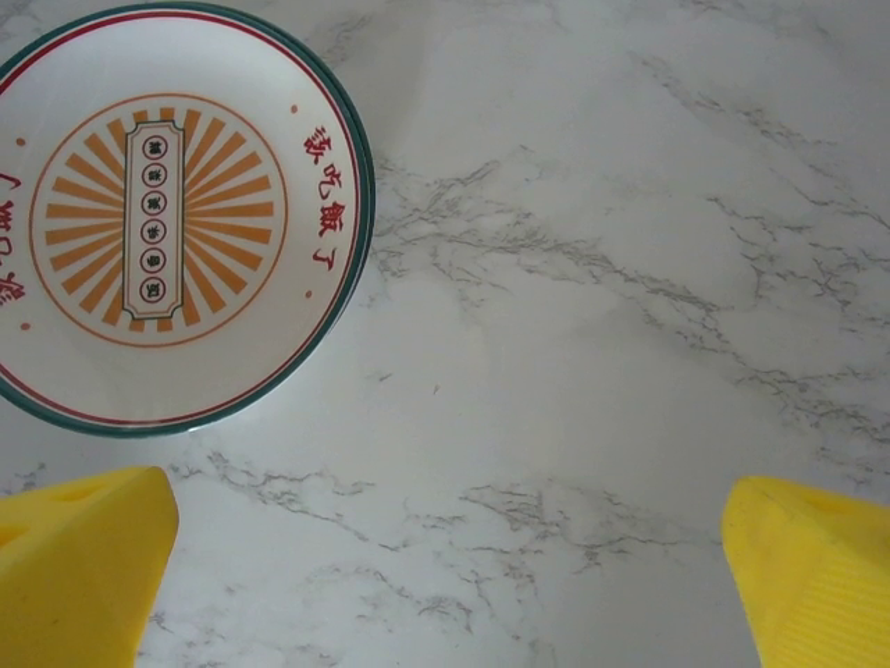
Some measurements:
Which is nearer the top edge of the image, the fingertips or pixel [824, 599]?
the fingertips
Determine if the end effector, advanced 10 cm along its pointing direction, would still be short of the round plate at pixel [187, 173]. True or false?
true
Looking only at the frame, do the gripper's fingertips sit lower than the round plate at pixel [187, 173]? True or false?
true
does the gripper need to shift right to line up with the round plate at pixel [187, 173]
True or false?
false
